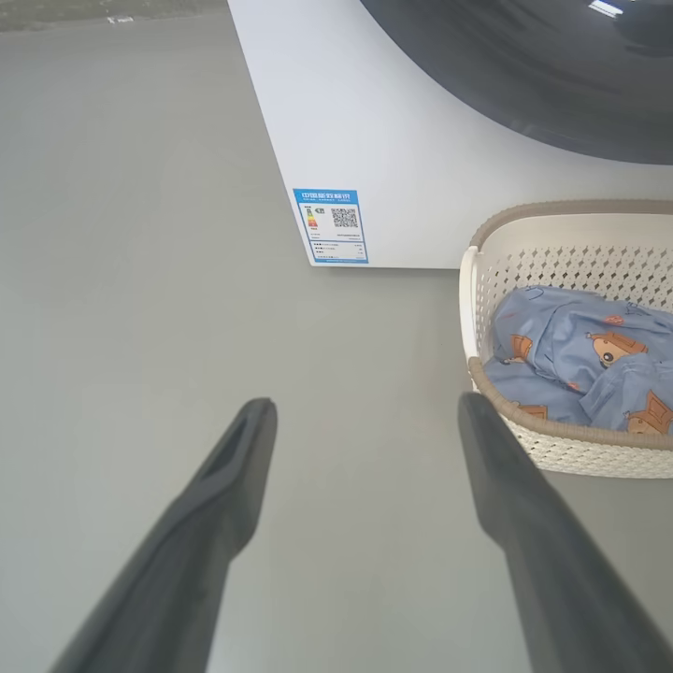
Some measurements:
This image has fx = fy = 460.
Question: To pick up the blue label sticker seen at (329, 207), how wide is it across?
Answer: Measured across, the blue label sticker seen at (329, 207) comes to 6.3 centimeters.

